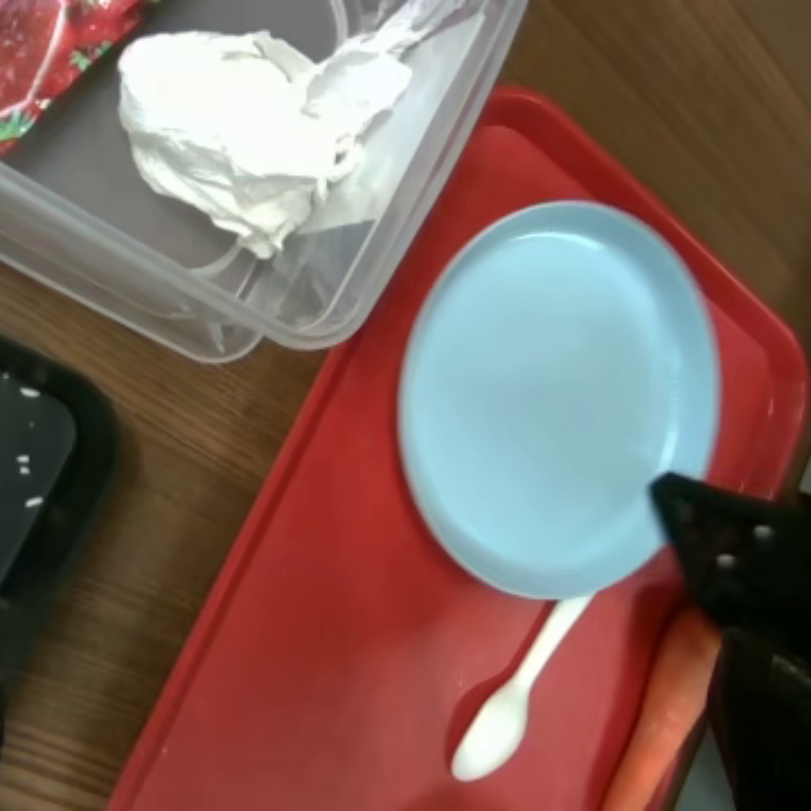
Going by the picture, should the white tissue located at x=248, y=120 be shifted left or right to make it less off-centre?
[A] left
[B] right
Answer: [B]
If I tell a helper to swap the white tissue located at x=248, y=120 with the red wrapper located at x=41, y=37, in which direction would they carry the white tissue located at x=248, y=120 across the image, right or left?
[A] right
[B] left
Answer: [B]
